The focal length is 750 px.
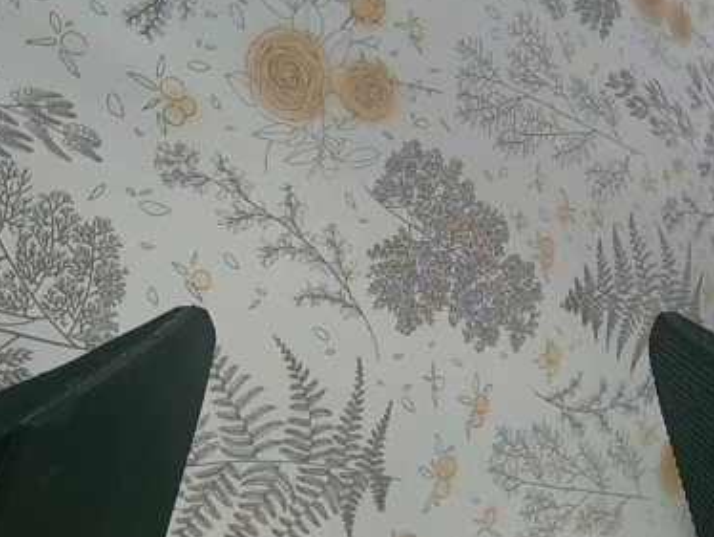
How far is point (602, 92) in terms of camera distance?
1.438ft

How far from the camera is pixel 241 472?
0.301 metres

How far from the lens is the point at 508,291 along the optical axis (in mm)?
390

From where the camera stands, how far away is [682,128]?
19.40 inches

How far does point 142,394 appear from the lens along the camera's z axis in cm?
12.3

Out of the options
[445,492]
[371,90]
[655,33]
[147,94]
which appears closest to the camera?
[147,94]

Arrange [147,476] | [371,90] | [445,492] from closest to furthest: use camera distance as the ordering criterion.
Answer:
[147,476] < [371,90] < [445,492]

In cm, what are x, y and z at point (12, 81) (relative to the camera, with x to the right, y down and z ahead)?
(-11.2, -6.1, 25.2)

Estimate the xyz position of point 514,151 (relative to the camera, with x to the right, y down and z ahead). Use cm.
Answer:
(8.4, -6.2, 39.2)

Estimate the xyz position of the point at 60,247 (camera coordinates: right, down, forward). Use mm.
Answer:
(-99, -7, 261)

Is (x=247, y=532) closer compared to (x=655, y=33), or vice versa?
(x=247, y=532)

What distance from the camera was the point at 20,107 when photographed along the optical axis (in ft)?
0.833

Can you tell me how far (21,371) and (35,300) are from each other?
2.3 centimetres

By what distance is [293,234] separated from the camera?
0.314 metres

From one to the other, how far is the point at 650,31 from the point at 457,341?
25.8cm

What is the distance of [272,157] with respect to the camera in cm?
30.8

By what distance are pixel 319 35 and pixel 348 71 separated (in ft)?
0.066

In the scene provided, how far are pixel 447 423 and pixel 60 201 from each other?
0.203 m

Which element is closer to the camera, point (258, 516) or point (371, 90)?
point (258, 516)

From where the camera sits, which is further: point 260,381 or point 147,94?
point 260,381

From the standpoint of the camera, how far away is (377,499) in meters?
0.340

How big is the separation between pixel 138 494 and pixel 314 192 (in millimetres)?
210
